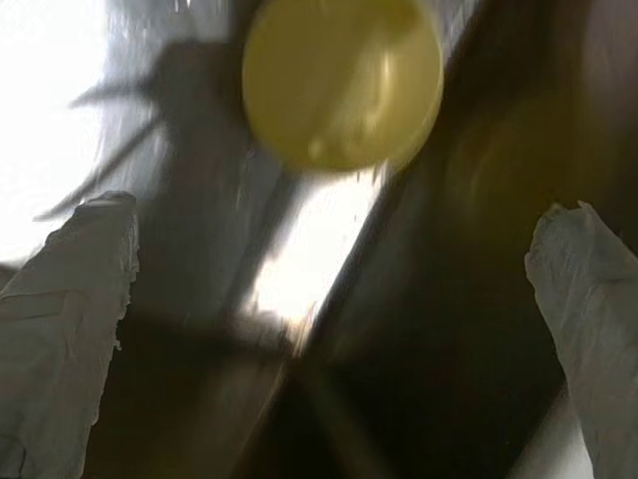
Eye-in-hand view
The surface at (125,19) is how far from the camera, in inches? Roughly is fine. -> About 14 in
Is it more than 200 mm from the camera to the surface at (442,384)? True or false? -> True
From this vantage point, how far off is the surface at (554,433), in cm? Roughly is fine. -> About 25 cm
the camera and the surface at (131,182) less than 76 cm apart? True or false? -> True
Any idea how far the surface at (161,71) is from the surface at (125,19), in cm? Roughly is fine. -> About 4 cm
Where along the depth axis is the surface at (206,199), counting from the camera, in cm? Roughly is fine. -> About 39 cm
